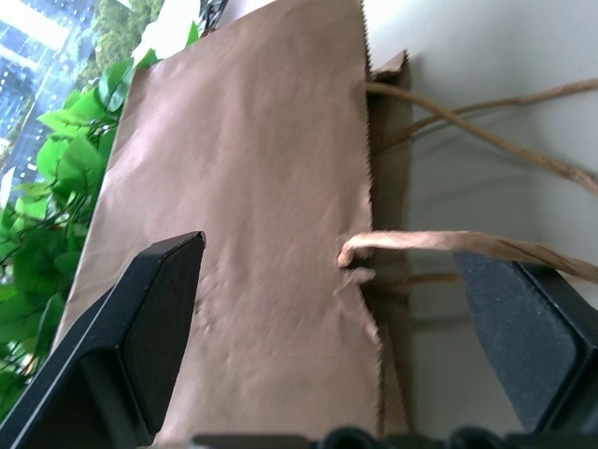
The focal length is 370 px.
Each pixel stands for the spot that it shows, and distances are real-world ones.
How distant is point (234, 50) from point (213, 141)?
0.06 meters

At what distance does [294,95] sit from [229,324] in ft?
0.34

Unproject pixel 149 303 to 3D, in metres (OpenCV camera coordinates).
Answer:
(-0.028, 0.014, 0.069)

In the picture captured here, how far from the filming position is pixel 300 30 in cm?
17.7

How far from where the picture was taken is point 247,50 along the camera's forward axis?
19.1cm

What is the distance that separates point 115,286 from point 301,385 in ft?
0.23

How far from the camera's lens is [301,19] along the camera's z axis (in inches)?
7.06

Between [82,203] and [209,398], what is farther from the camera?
[82,203]

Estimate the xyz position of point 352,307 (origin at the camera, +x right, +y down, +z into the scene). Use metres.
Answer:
(0.017, 0.025, 0.116)

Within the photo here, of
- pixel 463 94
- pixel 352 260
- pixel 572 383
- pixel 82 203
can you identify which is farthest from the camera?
pixel 82 203

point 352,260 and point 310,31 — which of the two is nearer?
point 352,260

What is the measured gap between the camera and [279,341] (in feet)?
0.41

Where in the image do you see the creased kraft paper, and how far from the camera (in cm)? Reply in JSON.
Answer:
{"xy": [252, 225], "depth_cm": 15.1}

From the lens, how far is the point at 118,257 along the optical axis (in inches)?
7.34

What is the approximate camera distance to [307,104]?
0.16m

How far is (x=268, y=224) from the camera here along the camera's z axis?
0.15 meters

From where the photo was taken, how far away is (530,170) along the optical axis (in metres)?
0.14

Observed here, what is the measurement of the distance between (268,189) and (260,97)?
0.05 metres
